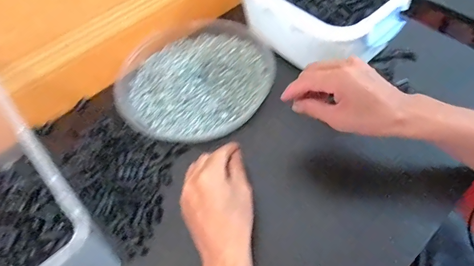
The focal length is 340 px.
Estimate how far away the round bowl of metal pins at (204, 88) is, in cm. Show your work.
Endpoints: (115, 81), (274, 81)
Actual size: about 24.2 cm
Apparent size = 274 - 115 = 159 px
Distance from the camera = focal length * actual size / apparent size = 340 * 24.2 / 159 = 51.7 cm
